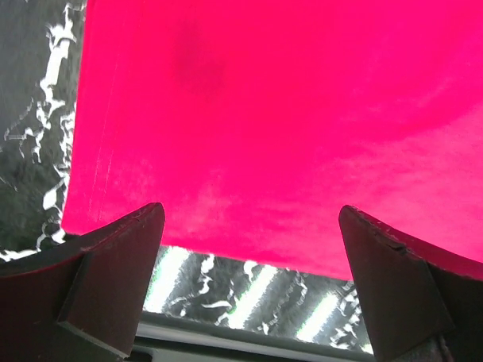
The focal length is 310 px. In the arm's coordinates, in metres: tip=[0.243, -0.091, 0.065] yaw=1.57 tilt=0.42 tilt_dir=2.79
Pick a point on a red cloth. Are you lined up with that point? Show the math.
Red cloth: pixel (262, 105)
Where the gripper would land: (239, 164)
Offset right in the image: about 0.014 m
Offset up in the image: about 0.038 m
Image right, in the arm's axes = (cos(yaw), sin(yaw)) = (cos(1.57), sin(1.57)) = (0.001, 1.000)
Image up, in the arm's axes = (-sin(yaw), cos(yaw)) = (-1.000, 0.001)
Move = offset right * image right + offset up * image up = 0.014 * (0.001, 1.000) + 0.038 * (-1.000, 0.001) = (-0.038, 0.014) m
New position = tip + move = (0.243, -0.091) + (-0.038, 0.014) = (0.205, -0.077) m
Distance to move = sqrt((-0.038)^2 + 0.014^2) = 0.040 m
Lined up (within 0.02 m)? 0.040 >= 0.02, so no
